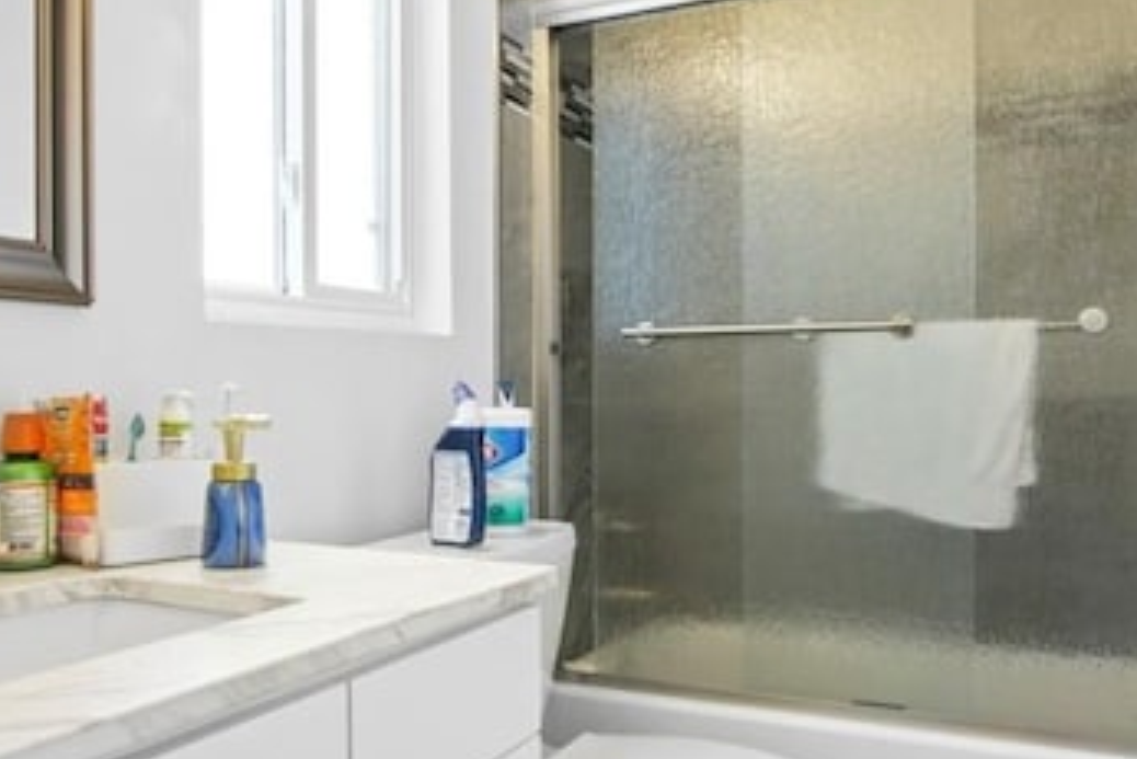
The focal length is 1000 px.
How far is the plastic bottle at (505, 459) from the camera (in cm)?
170.3
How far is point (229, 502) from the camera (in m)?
1.071
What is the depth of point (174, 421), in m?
1.166
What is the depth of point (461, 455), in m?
1.563
